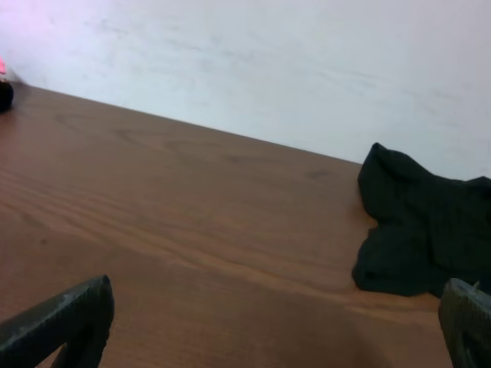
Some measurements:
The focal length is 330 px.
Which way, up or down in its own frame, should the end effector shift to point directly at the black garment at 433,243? down
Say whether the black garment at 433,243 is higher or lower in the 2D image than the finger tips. higher
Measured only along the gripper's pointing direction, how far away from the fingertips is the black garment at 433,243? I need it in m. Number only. 0.25
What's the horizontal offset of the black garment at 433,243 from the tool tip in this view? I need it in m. 0.18 to the right
